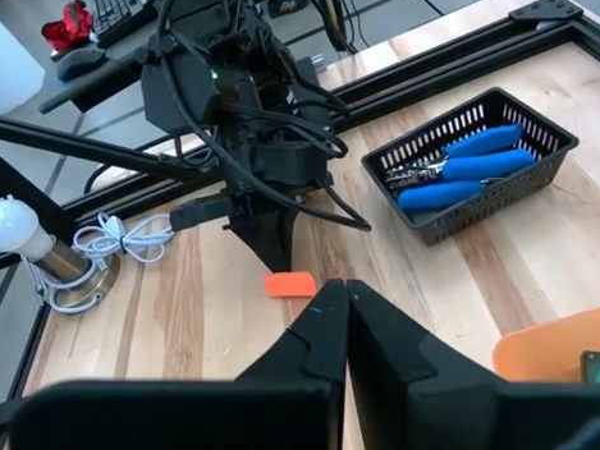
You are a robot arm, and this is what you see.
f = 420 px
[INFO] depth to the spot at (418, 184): 39.5 centimetres
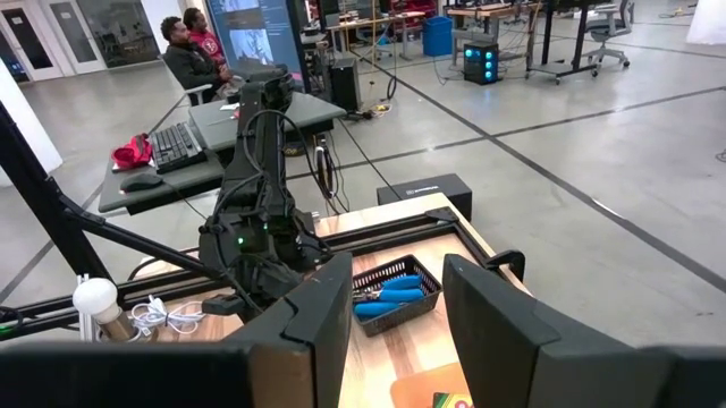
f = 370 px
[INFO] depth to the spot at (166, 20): 303.4 centimetres
